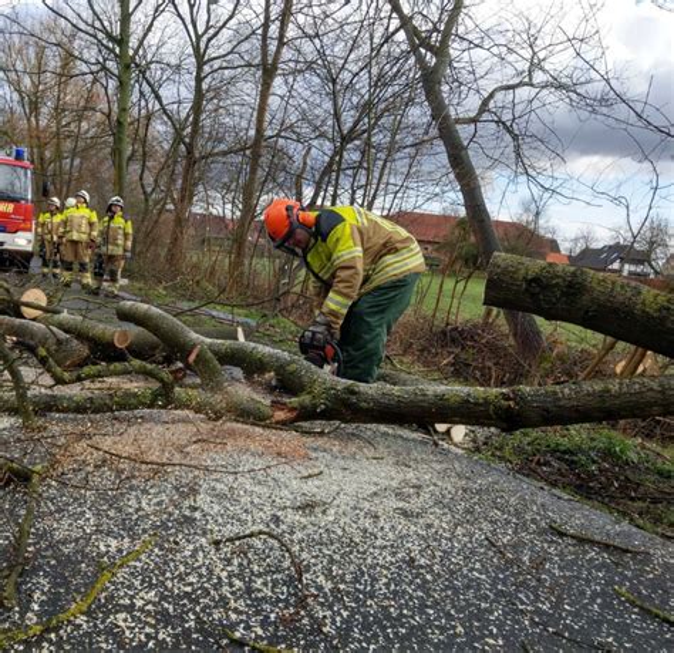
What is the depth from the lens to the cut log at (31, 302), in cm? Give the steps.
Opposite edges: (33, 287), (33, 319)
True size across the view ≈ 25.7 cm
Apparent size = 319 - 287 = 32 px
Focal length ≈ 600 px
Distance = focal length × true size / apparent size = 600 × 25.7 / 32 = 481.9 cm
